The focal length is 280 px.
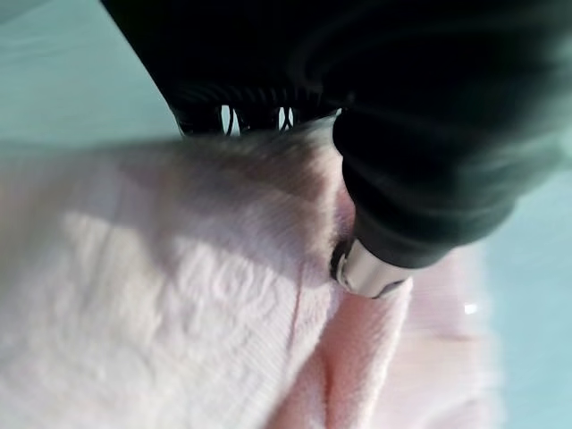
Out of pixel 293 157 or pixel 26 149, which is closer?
pixel 293 157

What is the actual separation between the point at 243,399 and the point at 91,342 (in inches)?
2.85

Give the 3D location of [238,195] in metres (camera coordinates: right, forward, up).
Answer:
(-0.022, 0.112, 0.014)

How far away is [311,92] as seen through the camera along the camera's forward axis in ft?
0.210

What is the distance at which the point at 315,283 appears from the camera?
0.432ft

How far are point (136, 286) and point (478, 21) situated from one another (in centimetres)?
14.0

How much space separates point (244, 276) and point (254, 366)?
0.141ft

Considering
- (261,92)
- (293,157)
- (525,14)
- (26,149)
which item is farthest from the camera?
(26,149)

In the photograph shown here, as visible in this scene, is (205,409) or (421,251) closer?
(421,251)

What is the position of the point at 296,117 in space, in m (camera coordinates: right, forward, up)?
(0.002, 0.126, 0.051)

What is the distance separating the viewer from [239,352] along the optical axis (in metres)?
0.130

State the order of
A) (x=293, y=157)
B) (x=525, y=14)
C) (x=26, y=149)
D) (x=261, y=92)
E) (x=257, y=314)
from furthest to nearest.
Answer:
1. (x=26, y=149)
2. (x=257, y=314)
3. (x=293, y=157)
4. (x=261, y=92)
5. (x=525, y=14)

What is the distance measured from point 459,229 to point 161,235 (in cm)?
11.9

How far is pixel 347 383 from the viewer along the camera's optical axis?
0.438ft

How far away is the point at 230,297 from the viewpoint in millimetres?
128

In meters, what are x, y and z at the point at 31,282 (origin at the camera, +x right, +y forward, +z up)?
(-0.117, 0.125, -0.023)

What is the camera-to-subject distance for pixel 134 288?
0.125 metres

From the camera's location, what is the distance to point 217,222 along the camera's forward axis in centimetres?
11.5

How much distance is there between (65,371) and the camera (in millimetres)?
121

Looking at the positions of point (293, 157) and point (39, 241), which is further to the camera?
point (39, 241)

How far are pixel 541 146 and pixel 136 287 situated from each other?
0.141m

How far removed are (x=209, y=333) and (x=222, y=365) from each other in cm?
1.6

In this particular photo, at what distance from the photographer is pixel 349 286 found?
4.43 inches
